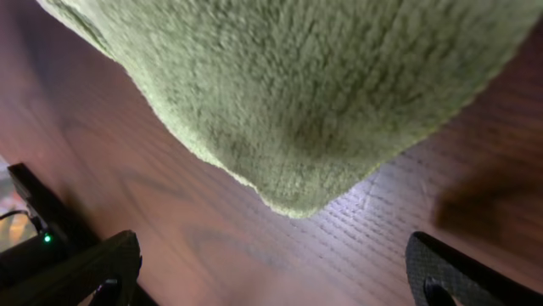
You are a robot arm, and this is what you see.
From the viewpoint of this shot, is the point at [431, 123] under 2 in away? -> Nope
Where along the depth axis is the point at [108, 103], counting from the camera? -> About 213 mm
